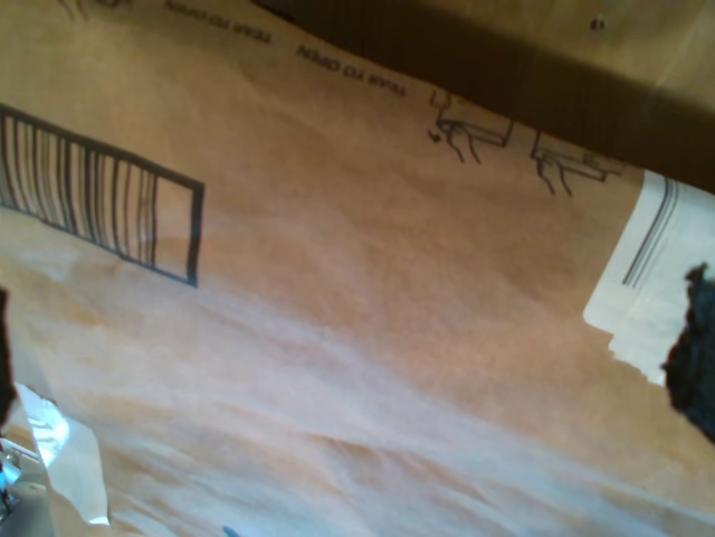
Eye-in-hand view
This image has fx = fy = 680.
I wonder if the printed barcode seen at 107,201 is further away from the camera than the white label seen at 649,290. Write 1 for yes and 0 for no.
1

By what amount is the spot at pixel 110,264 deeper than the spot at pixel 651,242? Report lengths in m. Tell me briefly.
Around 0.053 m, I think.

Estimate how far from the lens the spot at pixel 420,75 is. Report lengths in m. Tell me briefly.
About 0.243 m.

